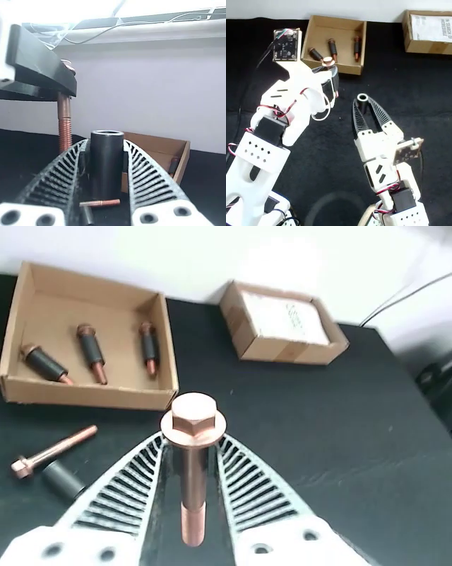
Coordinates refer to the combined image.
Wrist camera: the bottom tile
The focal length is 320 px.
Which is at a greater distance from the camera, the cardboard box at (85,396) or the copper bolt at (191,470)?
the cardboard box
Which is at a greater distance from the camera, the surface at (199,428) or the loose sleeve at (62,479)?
the loose sleeve at (62,479)
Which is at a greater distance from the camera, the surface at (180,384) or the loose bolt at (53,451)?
the surface at (180,384)
